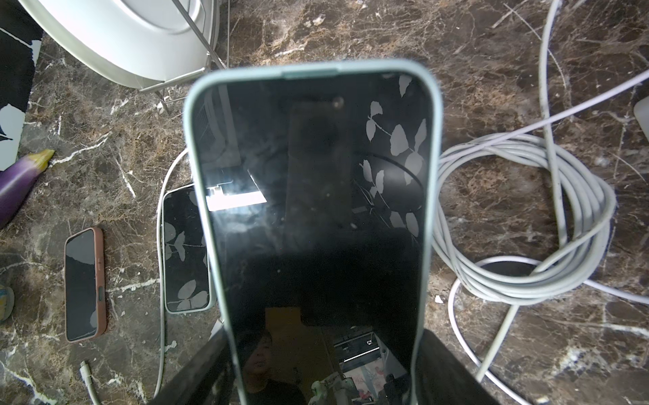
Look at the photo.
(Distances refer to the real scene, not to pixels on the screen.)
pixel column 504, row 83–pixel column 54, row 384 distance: 68.7 cm
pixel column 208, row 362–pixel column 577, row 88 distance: 32.4 cm
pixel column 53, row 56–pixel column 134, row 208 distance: 41.1 cm
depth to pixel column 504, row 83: 21.6 cm
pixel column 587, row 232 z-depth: 16.7 cm
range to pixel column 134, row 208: 34.0 cm
